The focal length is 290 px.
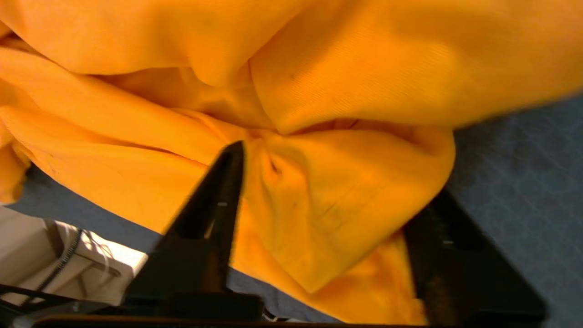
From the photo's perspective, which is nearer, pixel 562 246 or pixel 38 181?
pixel 562 246

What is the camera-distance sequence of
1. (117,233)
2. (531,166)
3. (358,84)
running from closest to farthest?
(358,84) < (531,166) < (117,233)

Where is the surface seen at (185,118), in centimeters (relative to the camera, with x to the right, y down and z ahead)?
(-4.7, -2.0, 12.5)

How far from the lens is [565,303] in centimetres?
12.7

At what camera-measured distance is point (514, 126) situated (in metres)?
0.107

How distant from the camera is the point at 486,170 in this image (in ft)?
0.387

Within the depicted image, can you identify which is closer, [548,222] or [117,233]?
[548,222]

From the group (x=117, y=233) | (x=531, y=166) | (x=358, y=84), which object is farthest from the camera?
(x=117, y=233)

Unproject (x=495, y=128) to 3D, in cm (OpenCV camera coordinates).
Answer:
(7.6, -1.4, 10.9)

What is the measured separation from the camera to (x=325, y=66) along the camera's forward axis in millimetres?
91

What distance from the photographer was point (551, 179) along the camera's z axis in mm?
112

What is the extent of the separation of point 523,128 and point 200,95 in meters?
0.125

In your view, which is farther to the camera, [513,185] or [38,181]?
[38,181]

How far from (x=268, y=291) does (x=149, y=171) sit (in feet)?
0.370

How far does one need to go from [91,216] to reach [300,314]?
7.15 inches

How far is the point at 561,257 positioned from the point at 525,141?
0.183ft

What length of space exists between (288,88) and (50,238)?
1.777 m

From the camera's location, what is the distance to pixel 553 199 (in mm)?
114

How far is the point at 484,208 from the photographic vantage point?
125 millimetres

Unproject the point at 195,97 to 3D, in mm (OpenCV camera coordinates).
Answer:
(-42, -28, 123)

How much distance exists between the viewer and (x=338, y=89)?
91 millimetres

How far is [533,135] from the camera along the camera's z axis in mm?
107
